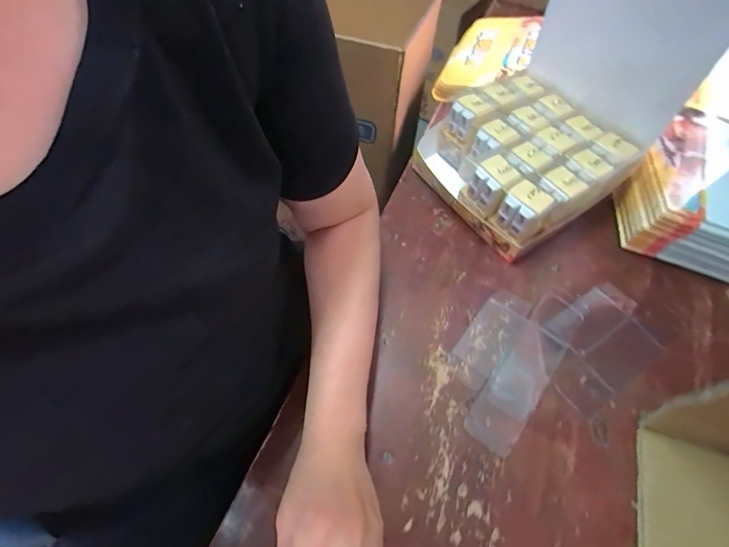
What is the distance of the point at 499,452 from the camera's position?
35.0 cm

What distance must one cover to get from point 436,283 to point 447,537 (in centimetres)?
25.2

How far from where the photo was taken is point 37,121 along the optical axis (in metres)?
0.136

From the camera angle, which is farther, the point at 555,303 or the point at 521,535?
the point at 555,303

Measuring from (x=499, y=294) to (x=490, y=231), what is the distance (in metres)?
0.078

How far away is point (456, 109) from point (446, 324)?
0.285 meters

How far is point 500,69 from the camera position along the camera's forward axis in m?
0.582

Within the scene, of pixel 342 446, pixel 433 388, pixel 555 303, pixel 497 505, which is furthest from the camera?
pixel 555 303

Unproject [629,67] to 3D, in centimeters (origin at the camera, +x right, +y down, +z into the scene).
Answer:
(40.5, -31.5, 56.7)

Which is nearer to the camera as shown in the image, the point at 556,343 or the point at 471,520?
the point at 471,520

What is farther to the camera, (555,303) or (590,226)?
(590,226)

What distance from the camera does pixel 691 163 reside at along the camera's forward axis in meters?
0.434

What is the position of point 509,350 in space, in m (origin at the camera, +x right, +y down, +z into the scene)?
(0.158, 0.083, 0.405)

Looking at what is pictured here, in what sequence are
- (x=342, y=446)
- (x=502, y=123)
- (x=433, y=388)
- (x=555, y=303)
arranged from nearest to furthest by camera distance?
1. (x=342, y=446)
2. (x=433, y=388)
3. (x=555, y=303)
4. (x=502, y=123)

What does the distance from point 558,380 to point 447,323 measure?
0.413ft

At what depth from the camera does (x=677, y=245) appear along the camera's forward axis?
42.4 cm

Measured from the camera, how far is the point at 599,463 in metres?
0.347

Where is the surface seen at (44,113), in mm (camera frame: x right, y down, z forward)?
(-117, -58, 136)

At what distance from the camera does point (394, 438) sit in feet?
1.172

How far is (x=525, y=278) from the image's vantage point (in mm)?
450

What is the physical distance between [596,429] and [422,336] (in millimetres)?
188

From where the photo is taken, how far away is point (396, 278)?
0.455 meters

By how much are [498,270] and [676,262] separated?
8.22 inches
